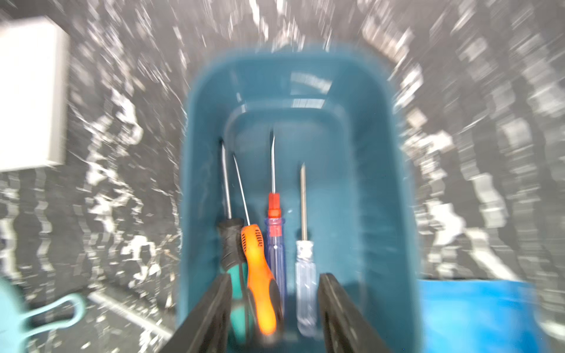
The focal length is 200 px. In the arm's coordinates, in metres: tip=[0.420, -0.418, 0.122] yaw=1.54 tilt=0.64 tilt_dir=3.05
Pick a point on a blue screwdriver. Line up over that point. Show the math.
Blue screwdriver: at (276, 254)
Going straight down, the gripper lands at: (272, 248)
Offset right in the picture ≈ 0.003 m
Offset up in the picture ≈ -0.005 m
Picture right, in the arm's axes = (cos(yaw), sin(yaw)) = (cos(1.54), sin(1.54)) = (0.031, 1.000)
Picture up, in the arm's axes = (-sin(yaw), cos(yaw)) = (-1.000, 0.031)
Move = offset right × picture right + offset up × picture up = 0.003 × (0.031, 1.000) + (-0.005) × (-1.000, 0.031) = (0.005, 0.003) m
Goal = tip + move = (0.420, -0.418) + (0.005, 0.003) = (0.425, -0.415) m
Distance to move = √(0.005² + 0.003²) = 0.006 m
Lined up before moving (within 0.02 m)? 0.006 < 0.02, so yes
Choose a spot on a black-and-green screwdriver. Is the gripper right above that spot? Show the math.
Black-and-green screwdriver: at (229, 244)
Going straight down, the gripper lands at: (272, 248)
Offset right in the picture ≈ -0.038 m
Offset up in the picture ≈ 0.005 m
Picture right, in the arm's axes = (cos(yaw), sin(yaw)) = (cos(1.54), sin(1.54)) = (0.031, 1.000)
Picture up, in the arm's axes = (-sin(yaw), cos(yaw)) = (-1.000, 0.031)
Move = offset right × picture right + offset up × picture up = -0.038 × (0.031, 1.000) + 0.005 × (-1.000, 0.031) = (-0.006, -0.038) m
Goal = tip + move = (0.420, -0.418) + (-0.006, -0.038) = (0.414, -0.456) m
Distance to move = √((-0.006)² + (-0.038)²) = 0.038 m
Lined up (within 0.02 m)? 0.038 ≥ 0.02, so no
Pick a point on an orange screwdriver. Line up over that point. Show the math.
Orange screwdriver: at (259, 275)
Going straight down, the gripper lands at: (272, 248)
Offset right in the picture ≈ -0.010 m
Offset up in the picture ≈ -0.018 m
Picture right, in the arm's axes = (cos(yaw), sin(yaw)) = (cos(1.54), sin(1.54)) = (0.031, 1.000)
Picture up, in the arm's axes = (-sin(yaw), cos(yaw)) = (-1.000, 0.031)
Move = offset right × picture right + offset up × picture up = -0.010 × (0.031, 1.000) + (-0.018) × (-1.000, 0.031) = (0.018, -0.011) m
Goal = tip + move = (0.420, -0.418) + (0.018, -0.011) = (0.438, -0.429) m
Distance to move = √(0.018² + (-0.011)²) = 0.021 m
Lined up before moving (within 0.02 m)? 0.021 ≥ 0.02, so no
